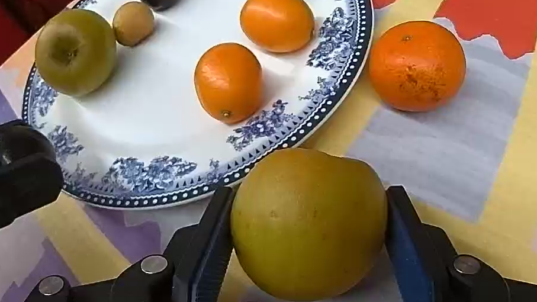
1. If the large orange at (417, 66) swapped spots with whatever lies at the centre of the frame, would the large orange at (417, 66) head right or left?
left
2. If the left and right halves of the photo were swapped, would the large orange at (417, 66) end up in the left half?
yes
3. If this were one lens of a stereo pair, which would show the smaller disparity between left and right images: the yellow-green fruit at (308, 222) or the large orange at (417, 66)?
the large orange
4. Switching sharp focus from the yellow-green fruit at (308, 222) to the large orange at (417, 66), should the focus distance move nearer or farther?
farther
